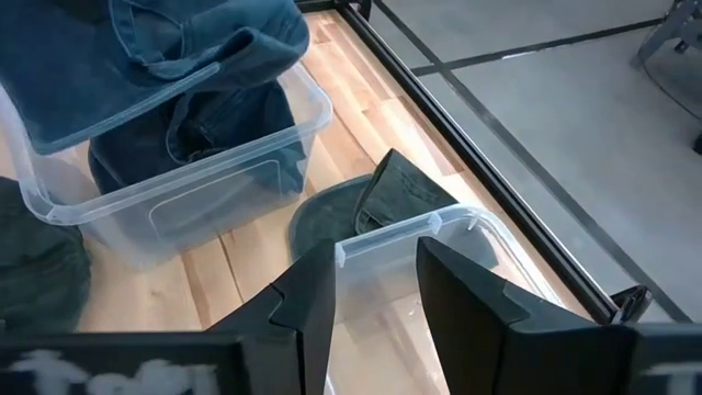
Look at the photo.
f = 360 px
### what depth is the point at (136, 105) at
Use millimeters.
Roughly 239 mm.

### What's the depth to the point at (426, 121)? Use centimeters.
Roughly 57.6 cm.

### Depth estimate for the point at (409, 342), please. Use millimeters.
Roughly 374 mm.

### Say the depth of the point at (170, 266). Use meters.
Roughly 0.384 m.

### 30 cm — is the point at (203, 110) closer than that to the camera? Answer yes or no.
No.

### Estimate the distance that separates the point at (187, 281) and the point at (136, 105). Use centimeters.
Roughly 20.7 cm.

